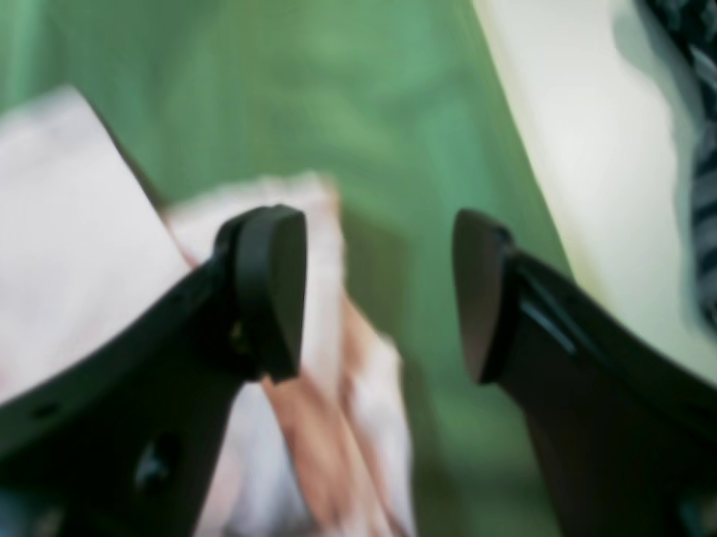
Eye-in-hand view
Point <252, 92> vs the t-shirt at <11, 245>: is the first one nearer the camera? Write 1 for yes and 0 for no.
0
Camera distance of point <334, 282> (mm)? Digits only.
180
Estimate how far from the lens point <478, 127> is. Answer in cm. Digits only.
24.1
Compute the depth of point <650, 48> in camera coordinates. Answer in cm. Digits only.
27.2
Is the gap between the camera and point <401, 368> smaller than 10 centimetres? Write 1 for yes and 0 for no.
0
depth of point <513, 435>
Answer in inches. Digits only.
7.4
